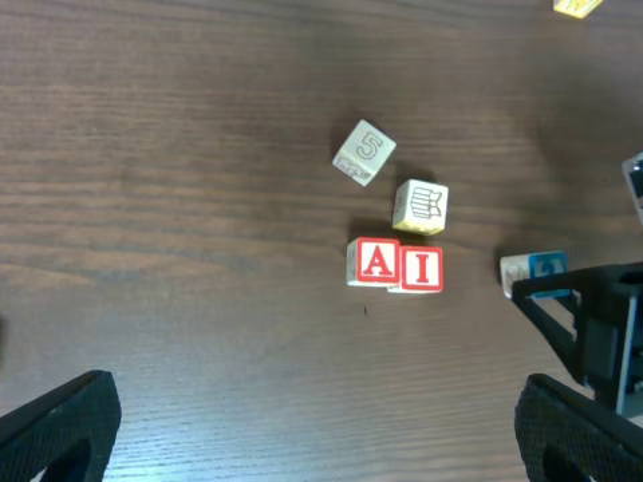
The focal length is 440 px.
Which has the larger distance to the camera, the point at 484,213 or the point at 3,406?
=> The point at 484,213
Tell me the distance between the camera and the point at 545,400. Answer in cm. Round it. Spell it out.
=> Eight centimetres
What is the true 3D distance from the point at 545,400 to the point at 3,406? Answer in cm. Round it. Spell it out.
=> Thirty-one centimetres
